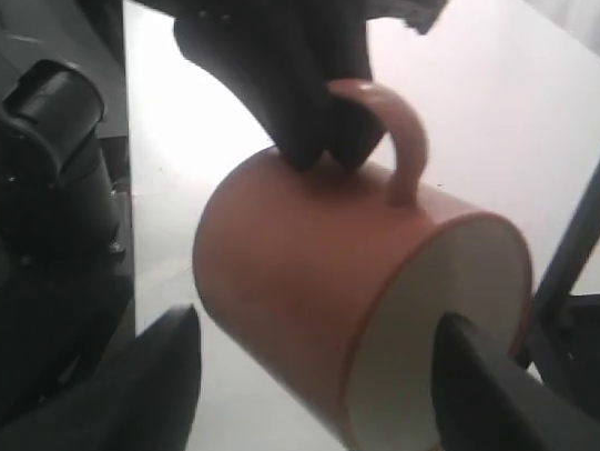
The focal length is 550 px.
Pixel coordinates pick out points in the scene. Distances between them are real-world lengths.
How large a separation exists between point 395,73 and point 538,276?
38.4 centimetres

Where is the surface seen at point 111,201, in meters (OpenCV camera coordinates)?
(-0.183, -0.024, 0.541)

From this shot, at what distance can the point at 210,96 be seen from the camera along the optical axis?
28.58 inches

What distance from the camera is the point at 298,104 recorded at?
0.491ft

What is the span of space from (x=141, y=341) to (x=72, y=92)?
44.6 cm

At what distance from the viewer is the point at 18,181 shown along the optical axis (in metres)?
0.460

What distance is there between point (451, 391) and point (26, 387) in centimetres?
42.2

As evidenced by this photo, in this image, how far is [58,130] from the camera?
460 mm

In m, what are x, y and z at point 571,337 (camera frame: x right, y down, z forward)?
(0.126, 0.052, 0.255)

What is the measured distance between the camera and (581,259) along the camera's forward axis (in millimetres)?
228

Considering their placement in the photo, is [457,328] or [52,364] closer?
[457,328]

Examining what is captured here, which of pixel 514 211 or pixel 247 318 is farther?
pixel 514 211

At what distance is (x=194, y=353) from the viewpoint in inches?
4.37

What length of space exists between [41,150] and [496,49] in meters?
0.687

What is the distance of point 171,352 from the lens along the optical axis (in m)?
0.097

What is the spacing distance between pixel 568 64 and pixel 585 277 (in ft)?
1.458

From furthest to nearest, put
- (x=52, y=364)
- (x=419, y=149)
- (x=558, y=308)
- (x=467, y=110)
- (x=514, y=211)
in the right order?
(x=467, y=110) > (x=514, y=211) > (x=52, y=364) > (x=558, y=308) > (x=419, y=149)

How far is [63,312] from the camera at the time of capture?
487mm

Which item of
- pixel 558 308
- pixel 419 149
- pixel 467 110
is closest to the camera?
pixel 419 149

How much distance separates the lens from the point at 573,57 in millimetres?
851

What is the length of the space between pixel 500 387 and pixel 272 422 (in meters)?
0.359

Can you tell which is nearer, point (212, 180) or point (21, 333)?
point (21, 333)

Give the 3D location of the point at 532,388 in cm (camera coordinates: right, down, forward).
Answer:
(3.6, 2.5, 8.6)
